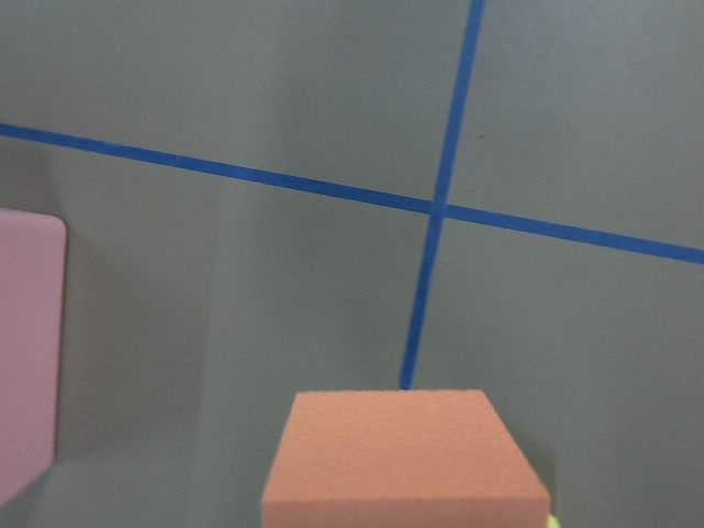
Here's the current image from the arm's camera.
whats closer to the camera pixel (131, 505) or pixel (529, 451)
pixel (529, 451)
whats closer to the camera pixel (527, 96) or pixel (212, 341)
pixel (527, 96)
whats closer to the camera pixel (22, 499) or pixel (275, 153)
pixel (275, 153)
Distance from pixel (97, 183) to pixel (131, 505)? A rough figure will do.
11 inches
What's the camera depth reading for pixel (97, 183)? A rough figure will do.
17 inches
